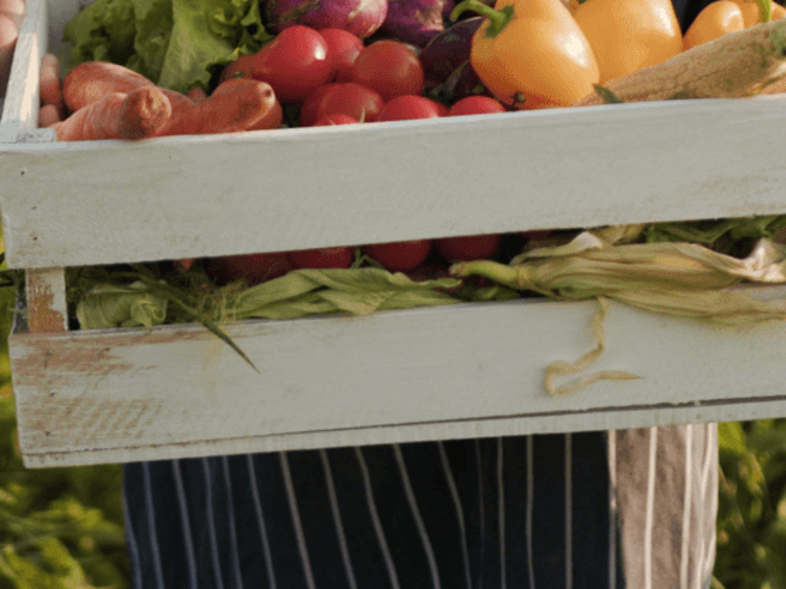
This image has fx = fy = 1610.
Operator: How wide is the orange bell pepper at (531, 50), so I know how far to open the claw? (in centimetres)
Robot: 7.0
Operator: please estimate depth for the corn cob at (721, 64)
(in centimetres)
Robot: 89.9
